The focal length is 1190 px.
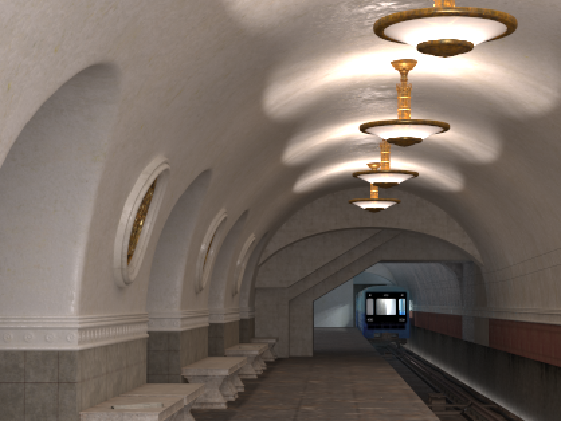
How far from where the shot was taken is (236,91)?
11.5 metres

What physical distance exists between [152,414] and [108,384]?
1301 millimetres

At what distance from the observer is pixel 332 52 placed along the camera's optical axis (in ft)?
39.8

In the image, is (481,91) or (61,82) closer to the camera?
(61,82)

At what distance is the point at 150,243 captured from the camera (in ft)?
39.3

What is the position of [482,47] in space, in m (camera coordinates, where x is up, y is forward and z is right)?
(1.67, 12.14, 2.06)

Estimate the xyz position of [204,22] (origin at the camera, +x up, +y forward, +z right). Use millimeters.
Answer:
(1366, 8642, -548)

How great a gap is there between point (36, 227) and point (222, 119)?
11.4 ft

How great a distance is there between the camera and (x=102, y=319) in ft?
32.3

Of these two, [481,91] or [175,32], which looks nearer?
[175,32]

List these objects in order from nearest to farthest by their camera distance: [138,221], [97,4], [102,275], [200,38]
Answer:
[97,4]
[200,38]
[102,275]
[138,221]

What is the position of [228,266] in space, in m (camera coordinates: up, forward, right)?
(-0.98, 20.91, -0.91)

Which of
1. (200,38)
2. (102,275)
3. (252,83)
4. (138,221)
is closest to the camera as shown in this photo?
(200,38)

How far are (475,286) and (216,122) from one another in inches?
774

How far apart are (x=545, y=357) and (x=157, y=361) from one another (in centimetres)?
829

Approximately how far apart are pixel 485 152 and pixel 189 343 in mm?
5476

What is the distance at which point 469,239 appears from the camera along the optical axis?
89.7 feet

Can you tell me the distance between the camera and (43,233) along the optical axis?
9.00 m

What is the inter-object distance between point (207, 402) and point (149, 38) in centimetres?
790

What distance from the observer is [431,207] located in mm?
27451

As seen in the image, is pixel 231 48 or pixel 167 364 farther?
pixel 167 364

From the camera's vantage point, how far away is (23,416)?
29.3 feet

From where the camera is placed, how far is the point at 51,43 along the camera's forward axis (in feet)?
20.9
